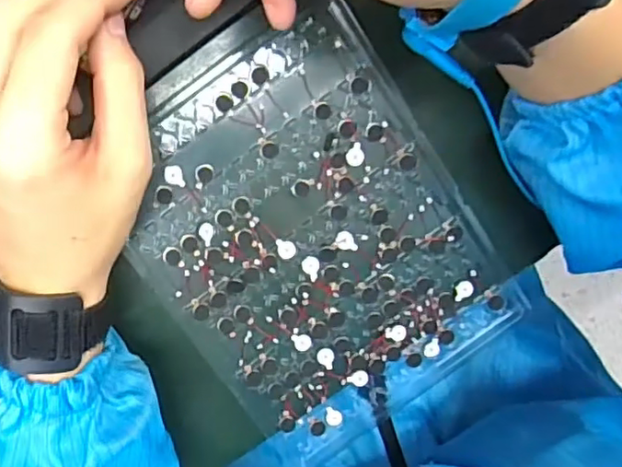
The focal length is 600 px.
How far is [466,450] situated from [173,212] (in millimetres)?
218

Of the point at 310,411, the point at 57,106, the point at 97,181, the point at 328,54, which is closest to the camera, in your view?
the point at 57,106

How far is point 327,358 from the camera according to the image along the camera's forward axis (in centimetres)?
34.9

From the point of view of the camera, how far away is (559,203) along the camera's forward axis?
0.323 meters

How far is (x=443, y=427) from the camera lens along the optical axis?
0.440 m

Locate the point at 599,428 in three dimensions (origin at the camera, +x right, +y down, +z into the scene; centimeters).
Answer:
(13.7, 9.5, 30.5)

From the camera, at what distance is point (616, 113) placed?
0.280 meters

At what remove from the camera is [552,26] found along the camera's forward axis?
24.8 cm

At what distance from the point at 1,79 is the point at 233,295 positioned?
0.559ft

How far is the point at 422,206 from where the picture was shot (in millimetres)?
348

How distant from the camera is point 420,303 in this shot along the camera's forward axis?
0.357 meters

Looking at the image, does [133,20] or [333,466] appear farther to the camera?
[333,466]

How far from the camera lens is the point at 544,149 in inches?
11.81

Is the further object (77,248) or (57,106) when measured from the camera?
(77,248)

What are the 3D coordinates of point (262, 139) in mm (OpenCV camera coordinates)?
(-27, -50, 320)

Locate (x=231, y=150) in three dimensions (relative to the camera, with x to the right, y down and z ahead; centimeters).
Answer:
(-4.3, -4.4, 31.8)

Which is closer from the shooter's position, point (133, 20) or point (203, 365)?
point (133, 20)

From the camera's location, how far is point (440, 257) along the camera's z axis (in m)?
0.355

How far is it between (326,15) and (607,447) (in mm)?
246

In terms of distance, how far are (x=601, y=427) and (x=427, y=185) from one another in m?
0.148

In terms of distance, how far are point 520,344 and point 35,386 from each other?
0.366 m

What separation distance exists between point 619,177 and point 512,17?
0.326 ft

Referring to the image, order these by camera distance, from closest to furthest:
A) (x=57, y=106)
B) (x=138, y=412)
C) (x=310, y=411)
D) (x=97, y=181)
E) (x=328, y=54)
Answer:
(x=57, y=106), (x=97, y=181), (x=138, y=412), (x=328, y=54), (x=310, y=411)
